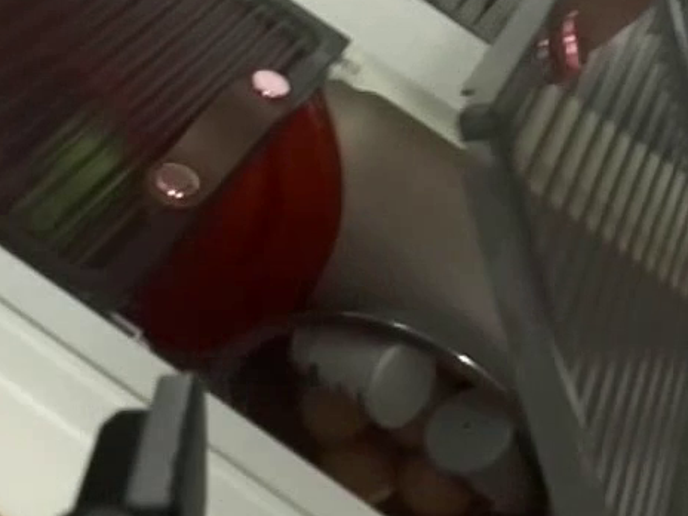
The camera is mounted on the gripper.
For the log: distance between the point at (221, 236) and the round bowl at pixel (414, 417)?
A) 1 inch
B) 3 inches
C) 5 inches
C)

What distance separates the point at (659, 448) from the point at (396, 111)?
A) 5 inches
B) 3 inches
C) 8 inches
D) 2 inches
C)

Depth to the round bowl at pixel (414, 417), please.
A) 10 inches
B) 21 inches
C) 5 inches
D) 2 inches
B)

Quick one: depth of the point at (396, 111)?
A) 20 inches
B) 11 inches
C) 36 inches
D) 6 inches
A)

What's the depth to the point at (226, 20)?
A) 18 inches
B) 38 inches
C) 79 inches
A)

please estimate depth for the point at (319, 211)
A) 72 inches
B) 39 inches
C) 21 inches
C)

